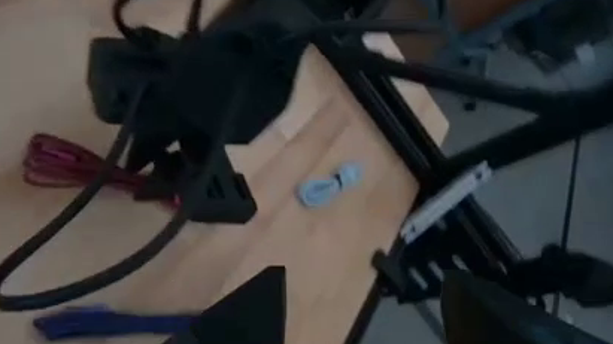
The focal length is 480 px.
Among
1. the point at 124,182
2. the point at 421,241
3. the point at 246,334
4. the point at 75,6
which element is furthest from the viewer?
the point at 421,241

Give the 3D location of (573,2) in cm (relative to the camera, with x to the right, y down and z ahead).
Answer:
(138.6, -88.1, 250.8)

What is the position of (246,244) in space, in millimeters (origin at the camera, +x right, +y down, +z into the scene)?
(-60, 74, 482)

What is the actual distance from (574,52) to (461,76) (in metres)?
2.460

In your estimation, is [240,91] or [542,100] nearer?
[240,91]

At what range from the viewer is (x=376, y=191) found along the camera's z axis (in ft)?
2.151

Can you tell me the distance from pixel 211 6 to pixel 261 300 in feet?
1.770

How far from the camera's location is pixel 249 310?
0.258ft

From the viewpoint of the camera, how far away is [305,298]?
50.6 cm

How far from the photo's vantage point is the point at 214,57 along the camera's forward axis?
25.8 cm

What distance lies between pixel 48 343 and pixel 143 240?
0.107 m

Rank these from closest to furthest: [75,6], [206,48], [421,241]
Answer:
[206,48] → [75,6] → [421,241]

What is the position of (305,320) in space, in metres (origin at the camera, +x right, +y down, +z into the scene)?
(-0.002, 0.156, 0.495)

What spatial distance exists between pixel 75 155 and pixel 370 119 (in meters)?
0.419

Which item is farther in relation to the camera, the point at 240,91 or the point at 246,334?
the point at 240,91

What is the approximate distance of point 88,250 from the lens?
1.246 ft

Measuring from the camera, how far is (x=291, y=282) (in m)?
0.504

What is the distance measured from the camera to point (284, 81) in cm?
26.3

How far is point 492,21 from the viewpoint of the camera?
2.180m

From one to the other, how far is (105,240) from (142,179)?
0.059 m

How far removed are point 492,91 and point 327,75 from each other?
218mm

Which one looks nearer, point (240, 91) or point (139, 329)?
point (240, 91)

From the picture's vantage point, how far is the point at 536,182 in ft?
10.899
